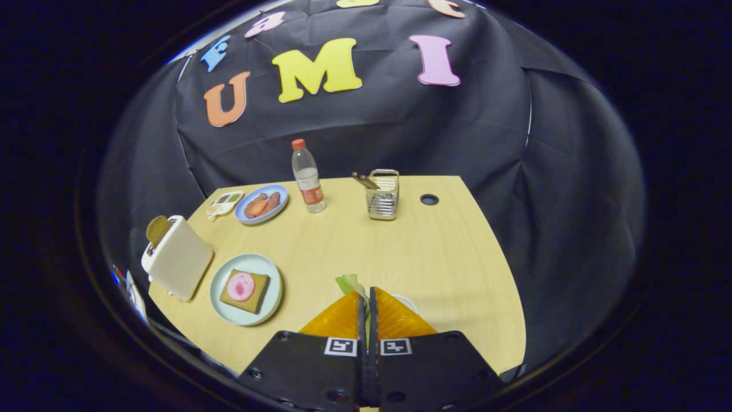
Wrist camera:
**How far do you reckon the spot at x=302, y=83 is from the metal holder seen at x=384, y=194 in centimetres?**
As the crow flies, the spot at x=302, y=83 to the metal holder seen at x=384, y=194 is 63 centimetres.

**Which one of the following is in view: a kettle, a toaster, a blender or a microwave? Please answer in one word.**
Toaster

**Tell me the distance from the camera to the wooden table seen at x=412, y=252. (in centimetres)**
From where the picture was taken, the wooden table seen at x=412, y=252 is about 38 centimetres away.

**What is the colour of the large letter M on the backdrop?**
The letter M is yellow.

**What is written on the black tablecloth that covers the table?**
The table has no cloth; its surface is bare.

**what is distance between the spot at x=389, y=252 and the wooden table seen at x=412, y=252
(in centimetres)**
Taking depth into account, the spot at x=389, y=252 and the wooden table seen at x=412, y=252 are 5 centimetres apart.

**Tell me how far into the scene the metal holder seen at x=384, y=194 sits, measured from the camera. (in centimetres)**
The camera is separated from the metal holder seen at x=384, y=194 by 43 centimetres.

